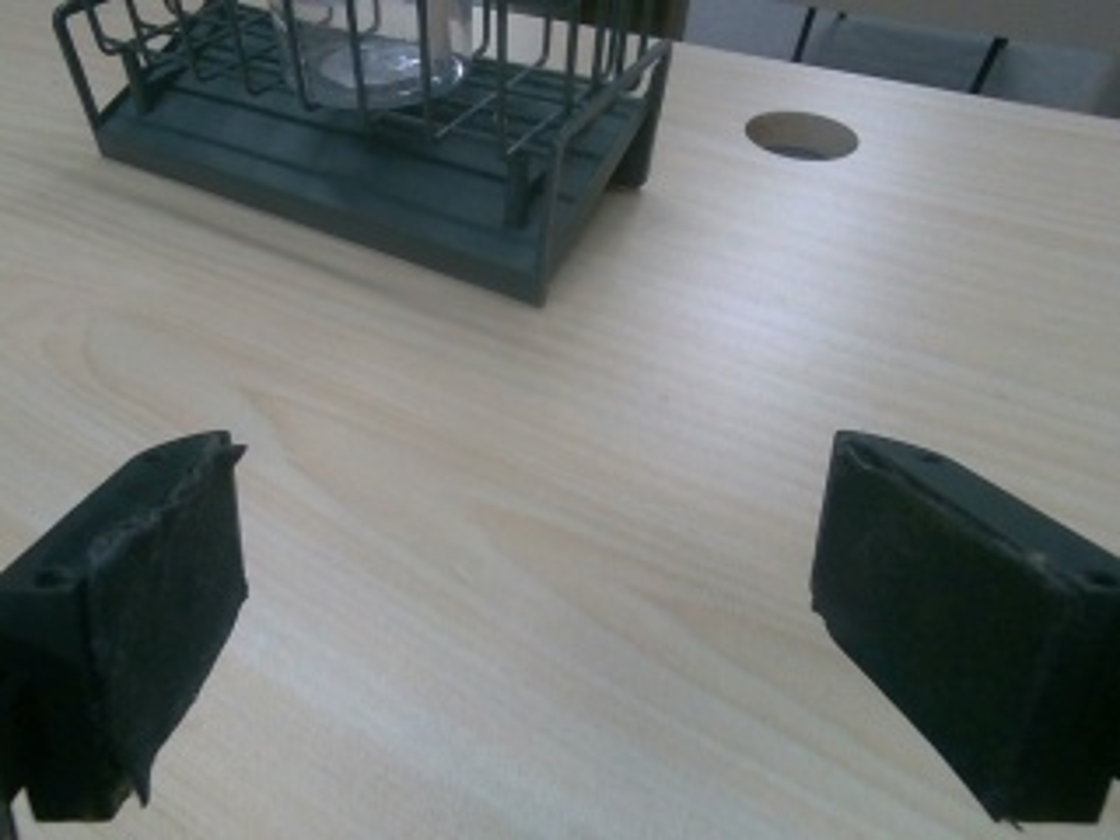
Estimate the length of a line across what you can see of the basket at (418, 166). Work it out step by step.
Real span ≈ 24.1 cm
Edges: (103, 152), (649, 152)
Apparent span = 649 - 103 = 546 px
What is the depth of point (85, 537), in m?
0.069
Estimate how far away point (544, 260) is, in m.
0.254
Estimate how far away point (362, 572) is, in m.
0.193
